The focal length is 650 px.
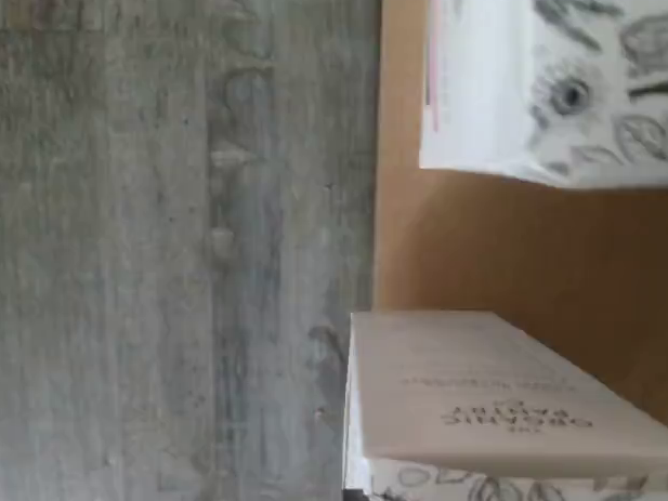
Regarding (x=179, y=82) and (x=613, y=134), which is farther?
(x=179, y=82)

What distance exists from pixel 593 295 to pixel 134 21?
280 millimetres

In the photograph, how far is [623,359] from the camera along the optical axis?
12.23 inches

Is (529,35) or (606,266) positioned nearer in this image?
(529,35)

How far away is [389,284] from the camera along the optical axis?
313 millimetres

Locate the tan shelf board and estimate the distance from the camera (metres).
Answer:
(476,252), 0.309 metres

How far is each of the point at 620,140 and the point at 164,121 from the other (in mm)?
296

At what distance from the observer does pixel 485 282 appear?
12.24 inches

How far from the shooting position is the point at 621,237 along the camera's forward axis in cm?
30.4

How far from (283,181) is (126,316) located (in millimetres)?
122

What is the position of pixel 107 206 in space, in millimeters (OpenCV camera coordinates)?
(-129, -25, 377)

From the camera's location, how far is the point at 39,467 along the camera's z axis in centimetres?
39.8

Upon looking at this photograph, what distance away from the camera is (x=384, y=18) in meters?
0.298

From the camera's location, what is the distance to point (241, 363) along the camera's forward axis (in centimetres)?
39.0

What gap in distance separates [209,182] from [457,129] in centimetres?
20.9

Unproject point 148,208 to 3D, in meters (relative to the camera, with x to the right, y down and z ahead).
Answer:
(-0.106, -0.024, 0.377)

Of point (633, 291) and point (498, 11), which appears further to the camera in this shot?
point (633, 291)

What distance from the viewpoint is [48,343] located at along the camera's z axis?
38.7 cm
